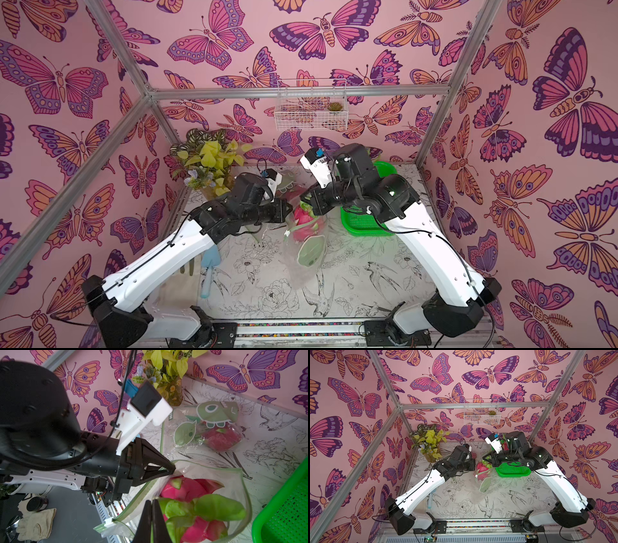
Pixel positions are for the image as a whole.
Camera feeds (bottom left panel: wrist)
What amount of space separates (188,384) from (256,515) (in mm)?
626

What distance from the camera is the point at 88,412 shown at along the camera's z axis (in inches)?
24.69

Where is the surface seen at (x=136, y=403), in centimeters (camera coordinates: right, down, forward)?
(-1.7, -4.4, 12.3)

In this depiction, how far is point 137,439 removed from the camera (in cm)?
17.9

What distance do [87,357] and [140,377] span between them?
0.277m

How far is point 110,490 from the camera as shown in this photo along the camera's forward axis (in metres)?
0.543

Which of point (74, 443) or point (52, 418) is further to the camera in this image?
point (74, 443)

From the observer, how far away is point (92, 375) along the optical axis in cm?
54.7

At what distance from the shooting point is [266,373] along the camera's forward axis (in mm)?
408

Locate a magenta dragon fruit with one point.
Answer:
[186,488]

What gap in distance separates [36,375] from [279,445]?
627mm

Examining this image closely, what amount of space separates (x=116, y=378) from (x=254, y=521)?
2.572ft

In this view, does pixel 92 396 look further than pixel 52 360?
Yes

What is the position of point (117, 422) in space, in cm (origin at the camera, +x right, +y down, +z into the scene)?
(-4.6, -2.8, 14.5)

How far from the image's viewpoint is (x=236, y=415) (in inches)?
15.16

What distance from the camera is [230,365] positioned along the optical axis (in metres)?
0.479

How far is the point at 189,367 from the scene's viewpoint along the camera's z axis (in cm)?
65.0

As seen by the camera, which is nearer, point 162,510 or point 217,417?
point 162,510

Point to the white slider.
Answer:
(110, 521)
